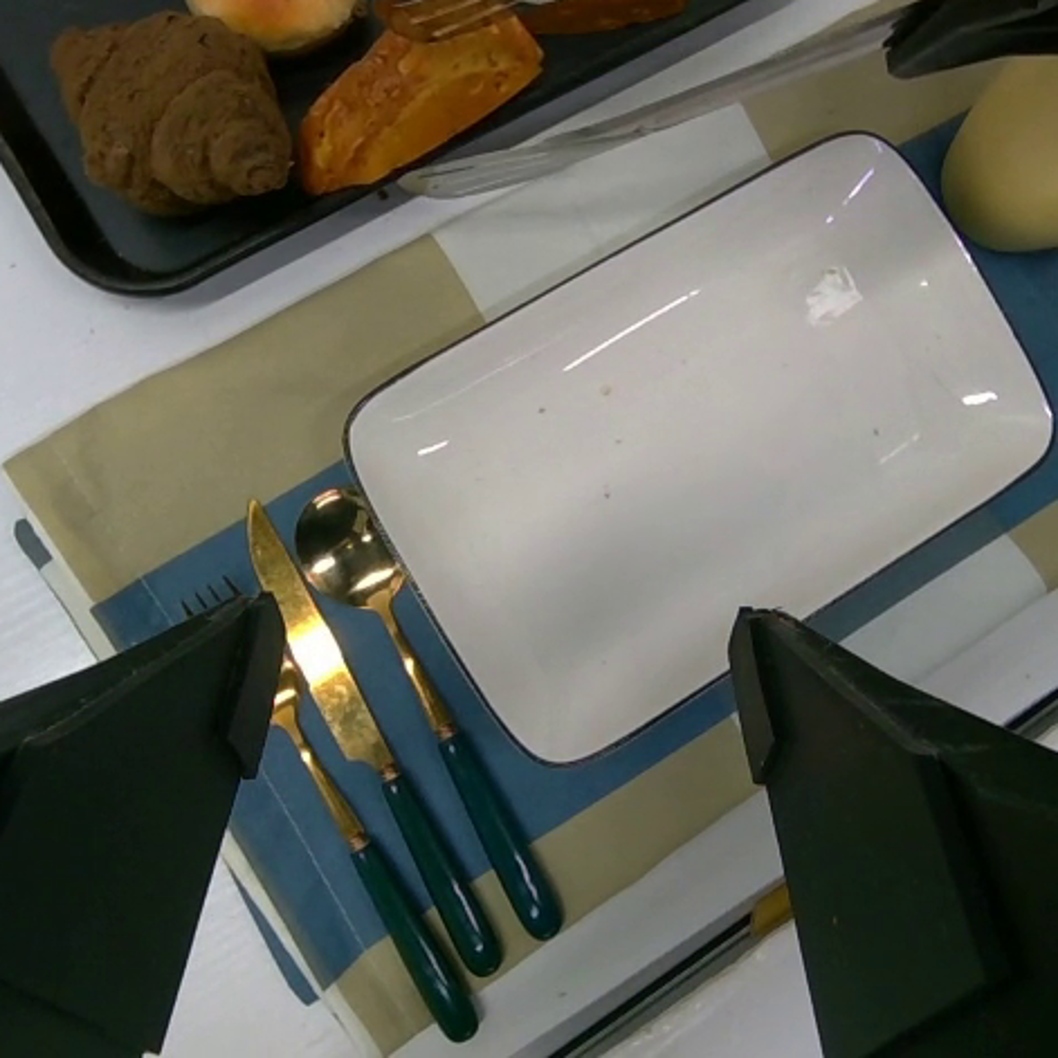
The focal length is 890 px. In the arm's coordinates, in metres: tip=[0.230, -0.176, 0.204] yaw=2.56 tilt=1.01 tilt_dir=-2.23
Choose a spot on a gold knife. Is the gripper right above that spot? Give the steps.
Gold knife: pixel (324, 679)
Where the gripper would land: (462, 633)
Error right in the image ≈ -0.050 m
Error up in the image ≈ -0.019 m
Image right, in the arm's axes = (cos(yaw), sin(yaw)) = (cos(2.56), sin(2.56)) = (-0.836, 0.549)
Image up, in the arm's axes = (-sin(yaw), cos(yaw)) = (-0.549, -0.836)
Move = error right × image right + error up × image up = -0.050 × (-0.836, 0.549) + (-0.019) × (-0.549, -0.836) = (0.052, -0.012) m
Goal = tip + move = (0.230, -0.176) + (0.052, -0.012) = (0.282, -0.188) m
Length of the move = √(0.052² + (-0.012)²) = 0.053 m
Lined up (within 0.02 m)? 0.053 ≥ 0.02, so no
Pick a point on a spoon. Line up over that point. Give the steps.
Spoon: pixel (347, 553)
Where the gripper would land: (462, 633)
Error right in the image ≈ -0.043 m
Error up in the image ≈ 0.028 m
Image right, in the arm's axes = (cos(yaw), sin(yaw)) = (cos(2.56), sin(2.56)) = (-0.836, 0.549)
Image up, in the arm's axes = (-sin(yaw), cos(yaw)) = (-0.549, -0.836)
Move = error right × image right + error up × image up = -0.043 × (-0.836, 0.549) + 0.028 × (-0.549, -0.836) = (0.021, -0.047) m
Goal = tip + move = (0.230, -0.176) + (0.021, -0.047) = (0.251, -0.223) m
Length of the move = √(0.021² + (-0.047)²) = 0.051 m
Already lined up (within 0.02 m)? 0.051 ≥ 0.02, so no
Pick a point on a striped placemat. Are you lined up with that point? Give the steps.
Striped placemat: pixel (158, 461)
Where the gripper would land: (462, 633)
Error right in the image ≈ -0.113 m
Error up in the image ≈ 0.061 m
Image right, in the arm's axes = (cos(yaw), sin(yaw)) = (cos(2.56), sin(2.56)) = (-0.836, 0.549)
Image up, in the arm's axes = (-sin(yaw), cos(yaw)) = (-0.549, -0.836)
Move = error right × image right + error up × image up = -0.113 × (-0.836, 0.549) + 0.061 × (-0.549, -0.836) = (0.061, -0.113) m
Goal = tip + move = (0.230, -0.176) + (0.061, -0.113) = (0.291, -0.289) m
Length of the move = √(0.061² + (-0.113)²) = 0.128 m
Lined up (within 0.02 m)? 0.128 ≥ 0.02, so no
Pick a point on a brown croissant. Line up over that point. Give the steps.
Brown croissant: pixel (167, 104)
Where the gripper would land: (462, 633)
Error right in the image ≈ -0.102 m
Error up in the image ≈ 0.172 m
Image right, in the arm's axes = (cos(yaw), sin(yaw)) = (cos(2.56), sin(2.56)) = (-0.836, 0.549)
Image up, in the arm's axes = (-sin(yaw), cos(yaw)) = (-0.549, -0.836)
Move = error right × image right + error up × image up = -0.102 × (-0.836, 0.549) + 0.172 × (-0.549, -0.836) = (-0.009, -0.200) m
Goal = tip + move = (0.230, -0.176) + (-0.009, -0.200) = (0.221, -0.376) m
Length of the move = √((-0.009)² + (-0.200)²) = 0.200 m
Already lined up (within 0.02 m)? 0.200 ≥ 0.02, so no
